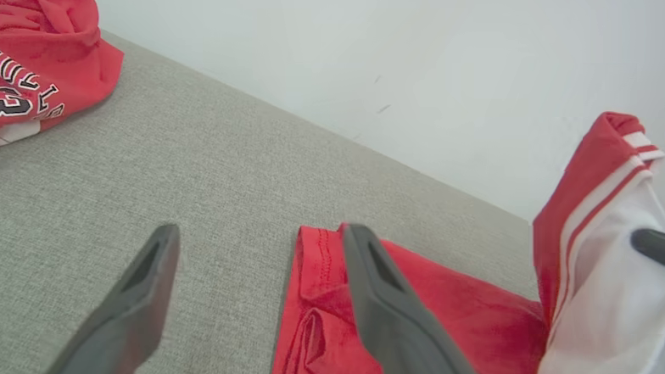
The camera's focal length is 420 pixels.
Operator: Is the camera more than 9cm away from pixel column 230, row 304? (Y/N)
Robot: Y
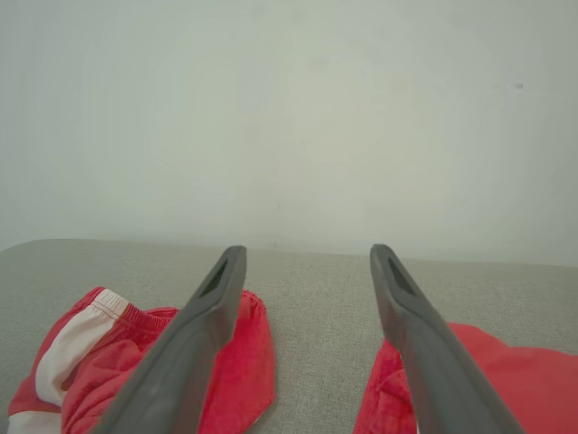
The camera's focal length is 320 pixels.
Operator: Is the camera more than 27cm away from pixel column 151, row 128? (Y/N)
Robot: Y
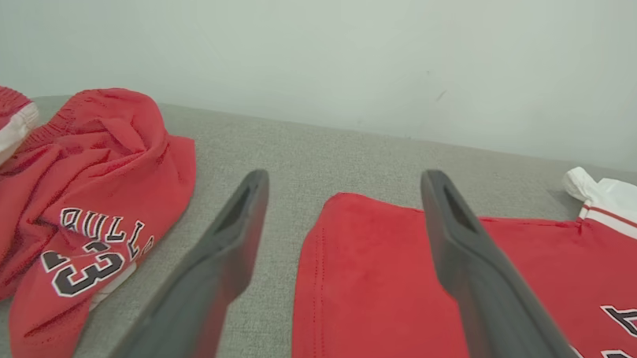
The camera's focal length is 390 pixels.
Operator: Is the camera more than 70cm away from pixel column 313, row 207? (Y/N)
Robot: N
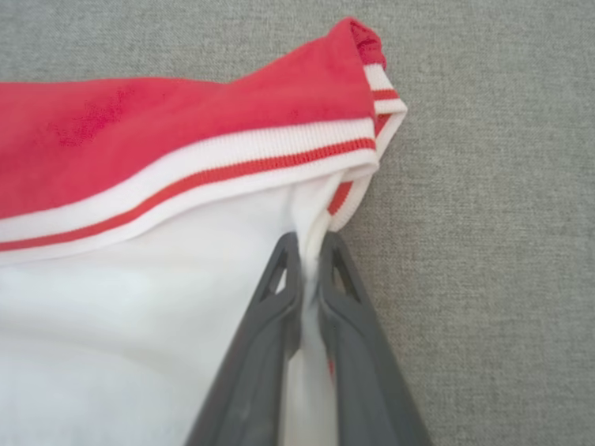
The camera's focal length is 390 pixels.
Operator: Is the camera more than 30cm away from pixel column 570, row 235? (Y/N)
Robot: N
